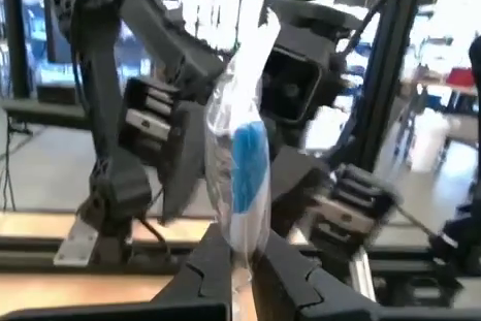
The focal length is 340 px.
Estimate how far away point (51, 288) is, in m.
0.469
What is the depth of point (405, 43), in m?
0.416
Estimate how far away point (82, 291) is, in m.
0.469
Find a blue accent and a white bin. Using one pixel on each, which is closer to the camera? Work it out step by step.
Blue accent: at (251, 139), depth ≈ 7.7 cm
White bin: at (431, 124), depth ≈ 360.0 cm
Compare the depths: 7.7 < 360.0
Closer: blue accent
